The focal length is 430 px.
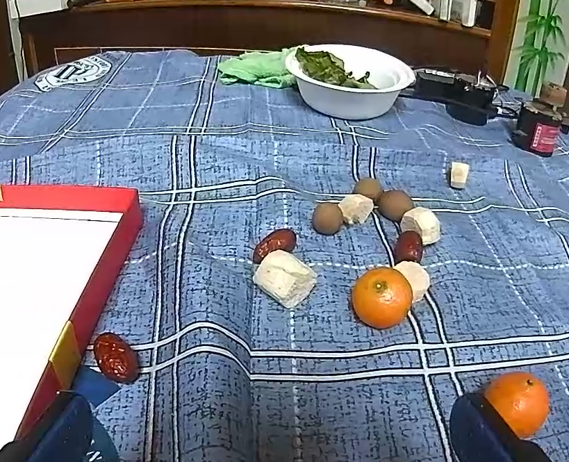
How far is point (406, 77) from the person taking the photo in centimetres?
43.9

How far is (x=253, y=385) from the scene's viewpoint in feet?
0.606

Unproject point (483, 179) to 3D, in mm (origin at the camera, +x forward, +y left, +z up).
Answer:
(360, -181, 50)

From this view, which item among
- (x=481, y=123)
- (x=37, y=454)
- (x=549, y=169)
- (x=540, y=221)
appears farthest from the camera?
(x=481, y=123)

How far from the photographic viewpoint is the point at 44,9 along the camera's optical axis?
808 millimetres

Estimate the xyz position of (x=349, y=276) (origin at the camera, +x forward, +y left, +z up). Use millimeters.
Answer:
(248, -38, -26)

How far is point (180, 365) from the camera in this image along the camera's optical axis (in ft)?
0.579

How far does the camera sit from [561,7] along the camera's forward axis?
0.714 meters

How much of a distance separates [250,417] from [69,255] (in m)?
0.156

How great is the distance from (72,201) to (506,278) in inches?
11.69

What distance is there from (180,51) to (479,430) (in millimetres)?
652

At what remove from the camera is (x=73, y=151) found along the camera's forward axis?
319 millimetres

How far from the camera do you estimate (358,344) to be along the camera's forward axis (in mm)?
208

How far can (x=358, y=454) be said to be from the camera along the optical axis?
0.159 meters

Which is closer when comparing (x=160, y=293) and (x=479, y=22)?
(x=160, y=293)

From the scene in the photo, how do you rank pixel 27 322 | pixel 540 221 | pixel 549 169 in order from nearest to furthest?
pixel 27 322 → pixel 540 221 → pixel 549 169

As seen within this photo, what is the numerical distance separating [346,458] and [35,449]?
0.128m

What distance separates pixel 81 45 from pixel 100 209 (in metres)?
0.839

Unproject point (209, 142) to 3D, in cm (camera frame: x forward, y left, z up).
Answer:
(33.5, 5.9, 7.2)

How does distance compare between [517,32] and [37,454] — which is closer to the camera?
[37,454]

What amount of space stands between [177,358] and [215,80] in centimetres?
42.6

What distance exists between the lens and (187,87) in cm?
50.3

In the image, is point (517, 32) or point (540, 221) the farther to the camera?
point (517, 32)
